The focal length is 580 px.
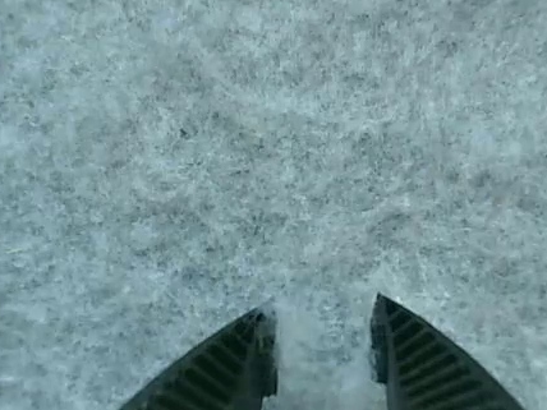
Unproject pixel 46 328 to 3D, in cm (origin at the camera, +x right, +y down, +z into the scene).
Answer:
(-5.4, 2.9, 13.9)

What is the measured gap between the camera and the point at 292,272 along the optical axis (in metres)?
0.134

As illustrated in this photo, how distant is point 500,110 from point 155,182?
8.3 cm

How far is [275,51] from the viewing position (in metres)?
0.142

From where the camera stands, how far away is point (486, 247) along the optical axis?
12.8 centimetres

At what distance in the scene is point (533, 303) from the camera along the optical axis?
12.5 centimetres

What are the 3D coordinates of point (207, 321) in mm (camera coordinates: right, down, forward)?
(-15, 27, 135)

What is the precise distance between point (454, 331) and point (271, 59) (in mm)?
77

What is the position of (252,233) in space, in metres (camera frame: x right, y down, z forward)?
(-0.005, 0.007, 0.136)

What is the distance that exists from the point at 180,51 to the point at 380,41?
0.158 ft

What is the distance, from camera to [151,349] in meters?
0.136

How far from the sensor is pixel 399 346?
0.112 m

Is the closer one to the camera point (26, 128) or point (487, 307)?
point (487, 307)

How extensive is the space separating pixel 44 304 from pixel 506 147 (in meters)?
0.115

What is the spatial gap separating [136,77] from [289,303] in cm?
6.6

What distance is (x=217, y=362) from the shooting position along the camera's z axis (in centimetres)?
10.7

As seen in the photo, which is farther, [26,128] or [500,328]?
[26,128]

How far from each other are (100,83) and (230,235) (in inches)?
1.96

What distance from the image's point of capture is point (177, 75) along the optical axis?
0.144 metres

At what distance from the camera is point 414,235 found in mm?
131
